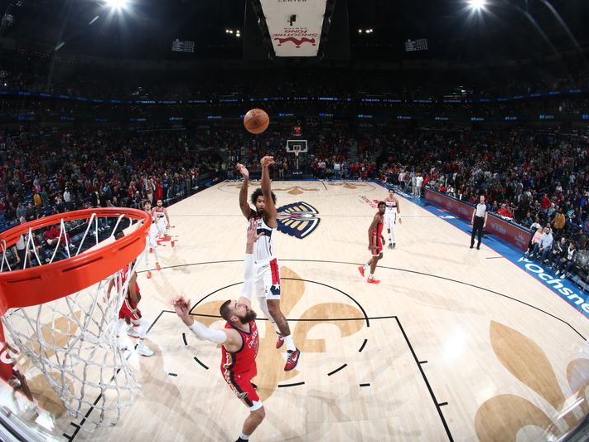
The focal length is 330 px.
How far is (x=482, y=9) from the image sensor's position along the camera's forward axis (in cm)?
396

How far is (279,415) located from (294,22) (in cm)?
801

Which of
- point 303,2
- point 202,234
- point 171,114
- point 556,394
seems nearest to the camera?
point 556,394

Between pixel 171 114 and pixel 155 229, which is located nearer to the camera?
pixel 155 229

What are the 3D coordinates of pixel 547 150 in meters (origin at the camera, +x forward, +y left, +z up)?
(13.89, -10.61, 2.96)

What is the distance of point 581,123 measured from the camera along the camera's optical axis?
1014 centimetres

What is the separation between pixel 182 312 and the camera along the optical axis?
86.5 inches

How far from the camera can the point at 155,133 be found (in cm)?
2684

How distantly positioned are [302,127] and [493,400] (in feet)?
90.5

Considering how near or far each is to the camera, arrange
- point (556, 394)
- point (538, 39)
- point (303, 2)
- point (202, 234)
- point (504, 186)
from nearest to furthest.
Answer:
point (538, 39) → point (556, 394) → point (303, 2) → point (202, 234) → point (504, 186)

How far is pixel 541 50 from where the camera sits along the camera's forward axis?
324 cm

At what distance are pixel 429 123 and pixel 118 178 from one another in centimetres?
2466

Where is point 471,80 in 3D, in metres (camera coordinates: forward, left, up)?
(22.05, -11.85, 9.43)

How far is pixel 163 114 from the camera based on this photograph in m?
27.0

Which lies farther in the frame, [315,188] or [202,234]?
[315,188]

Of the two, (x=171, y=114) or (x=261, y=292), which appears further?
(x=171, y=114)

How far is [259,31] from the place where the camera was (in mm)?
9432

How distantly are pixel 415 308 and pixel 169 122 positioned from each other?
27216 mm

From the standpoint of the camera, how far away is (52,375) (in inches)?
131

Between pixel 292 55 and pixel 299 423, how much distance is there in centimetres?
1061

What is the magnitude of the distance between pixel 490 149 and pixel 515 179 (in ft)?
25.1

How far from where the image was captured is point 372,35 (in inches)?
1009

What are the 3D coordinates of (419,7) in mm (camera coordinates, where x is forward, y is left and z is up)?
(16373, -6222, 10647)
